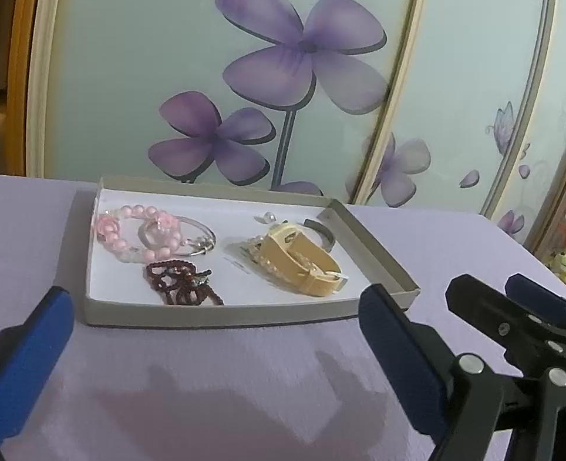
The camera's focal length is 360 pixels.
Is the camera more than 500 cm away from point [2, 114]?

Nope

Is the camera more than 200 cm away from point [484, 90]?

Nope

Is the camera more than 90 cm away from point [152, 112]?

Nope

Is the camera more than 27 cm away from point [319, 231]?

Yep

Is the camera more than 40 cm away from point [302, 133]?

Yep

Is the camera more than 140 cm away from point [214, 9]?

Nope

